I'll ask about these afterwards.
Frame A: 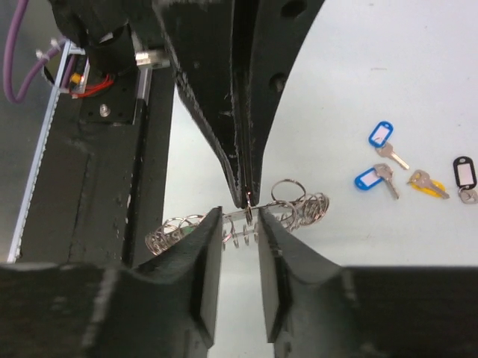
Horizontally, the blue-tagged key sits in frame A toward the right.
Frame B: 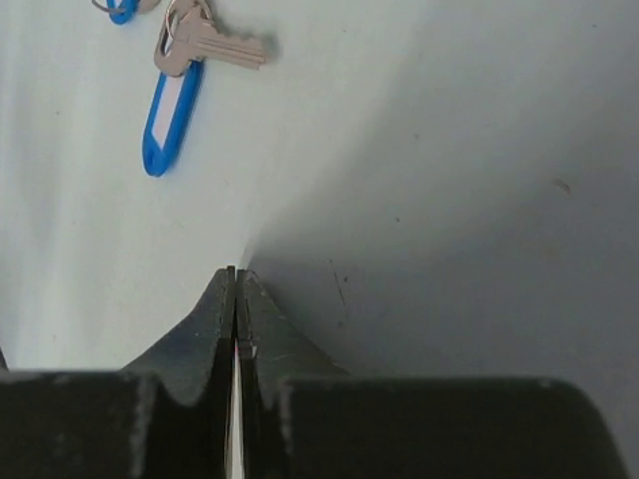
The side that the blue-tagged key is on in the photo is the left.
